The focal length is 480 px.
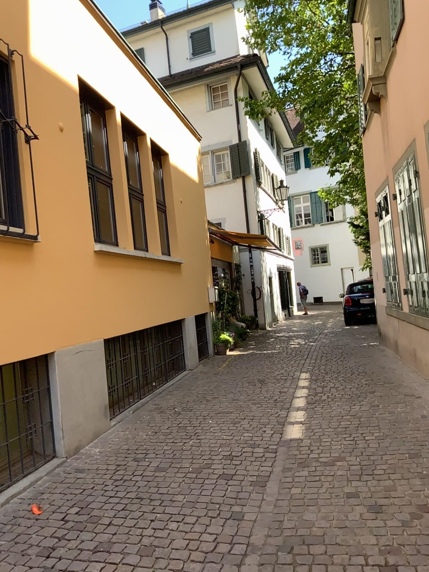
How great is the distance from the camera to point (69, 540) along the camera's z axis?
9.79ft

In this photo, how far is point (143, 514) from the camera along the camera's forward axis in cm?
327

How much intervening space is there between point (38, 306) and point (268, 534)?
2.71 metres

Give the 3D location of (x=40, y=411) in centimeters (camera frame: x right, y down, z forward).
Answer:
(-163, 118, 443)

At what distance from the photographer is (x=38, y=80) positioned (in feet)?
15.5

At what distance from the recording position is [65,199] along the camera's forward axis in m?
4.97

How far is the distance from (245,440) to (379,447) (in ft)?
4.11

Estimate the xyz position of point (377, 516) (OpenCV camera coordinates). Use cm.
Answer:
(100, 143, 294)

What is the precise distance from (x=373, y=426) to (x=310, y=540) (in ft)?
6.75

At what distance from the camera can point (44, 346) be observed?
432 cm

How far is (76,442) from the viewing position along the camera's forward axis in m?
4.73

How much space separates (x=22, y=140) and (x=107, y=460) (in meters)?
3.00

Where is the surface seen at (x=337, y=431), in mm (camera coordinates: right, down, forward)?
(1179, 1419, 4598)

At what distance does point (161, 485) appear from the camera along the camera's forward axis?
3.73 meters

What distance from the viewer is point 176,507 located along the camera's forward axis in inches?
131

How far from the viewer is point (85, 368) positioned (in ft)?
16.3
